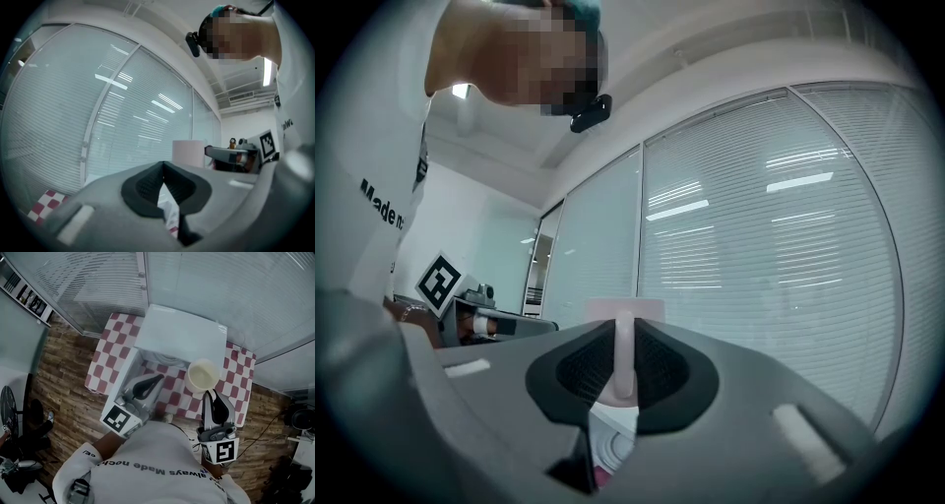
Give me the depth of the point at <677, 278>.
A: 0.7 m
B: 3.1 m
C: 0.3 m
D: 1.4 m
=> A
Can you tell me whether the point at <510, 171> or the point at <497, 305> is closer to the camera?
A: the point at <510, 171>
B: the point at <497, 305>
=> B
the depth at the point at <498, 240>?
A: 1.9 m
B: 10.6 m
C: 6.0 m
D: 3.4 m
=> A
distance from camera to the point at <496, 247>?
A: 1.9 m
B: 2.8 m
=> A
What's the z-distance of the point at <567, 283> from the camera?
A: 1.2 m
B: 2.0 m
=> A
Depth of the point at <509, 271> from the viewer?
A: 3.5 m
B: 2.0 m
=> B
